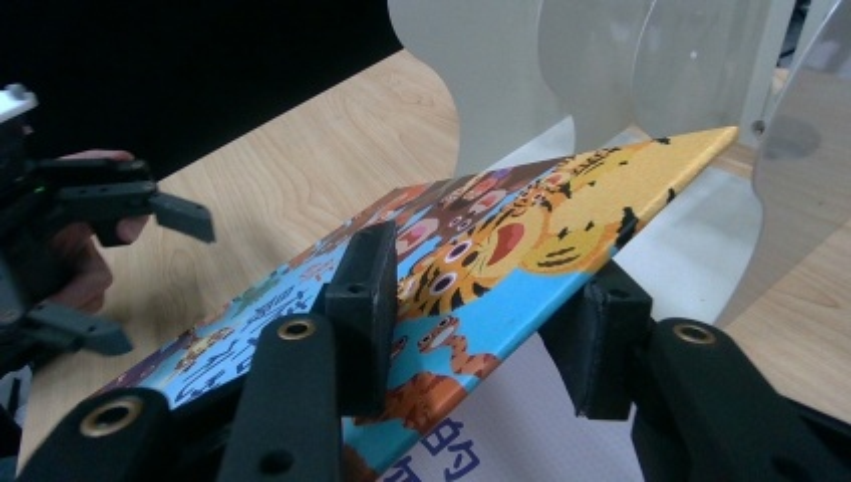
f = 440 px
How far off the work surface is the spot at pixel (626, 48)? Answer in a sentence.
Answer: Its height is 3.4 in.
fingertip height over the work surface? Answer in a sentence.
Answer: I'd estimate 5.1 in.
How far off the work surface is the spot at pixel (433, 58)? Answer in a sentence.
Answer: It's 4.0 in up.
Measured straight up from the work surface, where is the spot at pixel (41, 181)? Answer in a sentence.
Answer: It's 5.1 in up.
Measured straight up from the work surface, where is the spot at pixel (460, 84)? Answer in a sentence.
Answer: It's 3.0 in up.
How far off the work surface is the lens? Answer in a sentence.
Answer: The camera is at 8.5 in.
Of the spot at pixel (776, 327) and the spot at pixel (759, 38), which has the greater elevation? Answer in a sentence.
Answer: The spot at pixel (759, 38) is higher.
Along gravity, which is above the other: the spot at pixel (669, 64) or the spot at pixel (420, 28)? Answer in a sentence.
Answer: It's the spot at pixel (420, 28).
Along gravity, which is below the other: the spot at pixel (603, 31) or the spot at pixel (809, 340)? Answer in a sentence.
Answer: The spot at pixel (809, 340) is lower.
